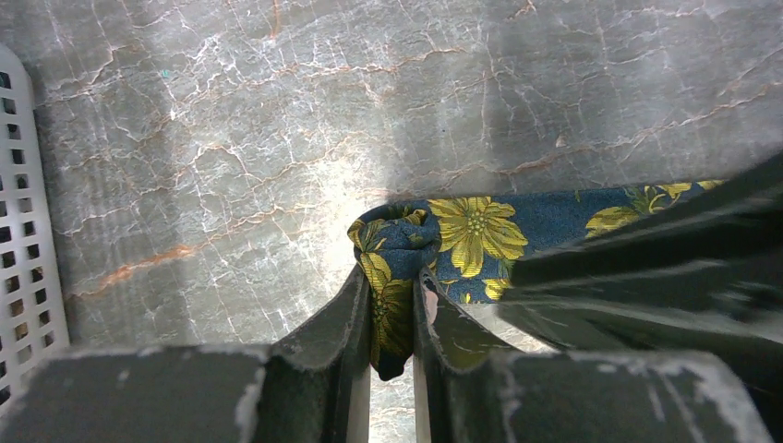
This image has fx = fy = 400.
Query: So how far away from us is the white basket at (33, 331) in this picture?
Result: About 17.3 cm from the camera.
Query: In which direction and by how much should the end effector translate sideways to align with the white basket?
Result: 15.8 cm left to line up with the white basket.
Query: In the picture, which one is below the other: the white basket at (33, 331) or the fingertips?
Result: The white basket at (33, 331) appears below the fingertips in the picture.
